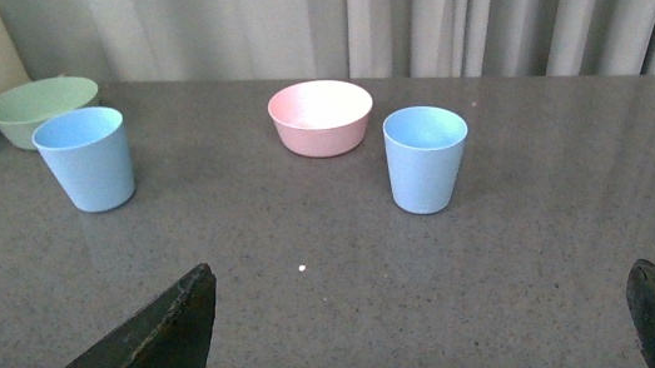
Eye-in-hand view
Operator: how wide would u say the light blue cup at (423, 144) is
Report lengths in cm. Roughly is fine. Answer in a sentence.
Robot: From the image, the width of the light blue cup at (423, 144) is estimated at 6 centimeters.
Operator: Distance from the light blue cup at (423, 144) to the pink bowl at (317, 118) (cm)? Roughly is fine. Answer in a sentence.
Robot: Between the pink bowl at (317, 118) and the light blue cup at (423, 144), the distance is 19 centimeters.
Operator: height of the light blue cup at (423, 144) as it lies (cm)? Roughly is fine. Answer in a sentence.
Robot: As it sits, the light blue cup at (423, 144) is 8 centimeters tall.
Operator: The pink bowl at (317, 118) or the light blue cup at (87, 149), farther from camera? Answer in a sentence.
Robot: Given the pink bowl at (317, 118) and the light blue cup at (87, 149), the farther one from the lens is the pink bowl.
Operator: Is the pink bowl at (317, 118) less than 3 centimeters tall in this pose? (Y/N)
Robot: N
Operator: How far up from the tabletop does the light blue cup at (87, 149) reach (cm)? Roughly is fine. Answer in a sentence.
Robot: In this pose, the height of the light blue cup at (87, 149) is 8 centimeters.
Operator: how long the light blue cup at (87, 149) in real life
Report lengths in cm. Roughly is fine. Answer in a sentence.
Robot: Taking its longest dimension, the light blue cup at (87, 149) measures about 10 centimeters.
